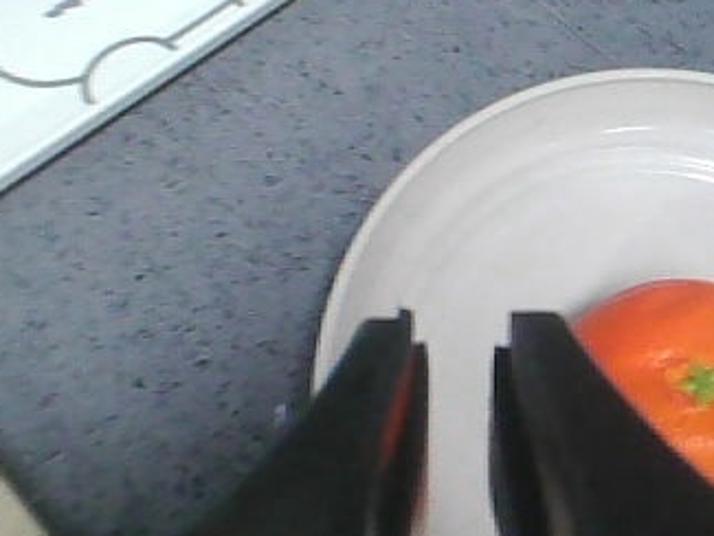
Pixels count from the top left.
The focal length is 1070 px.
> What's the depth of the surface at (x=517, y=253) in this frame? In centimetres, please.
30.8 cm.
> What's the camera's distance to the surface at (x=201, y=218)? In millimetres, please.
313 mm.
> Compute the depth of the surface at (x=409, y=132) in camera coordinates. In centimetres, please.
32.8 cm.
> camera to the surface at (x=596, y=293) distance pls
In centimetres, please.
30.8 cm.
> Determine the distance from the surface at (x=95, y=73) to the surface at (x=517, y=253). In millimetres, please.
137 mm.
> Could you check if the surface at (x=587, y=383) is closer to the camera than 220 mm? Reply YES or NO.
YES.
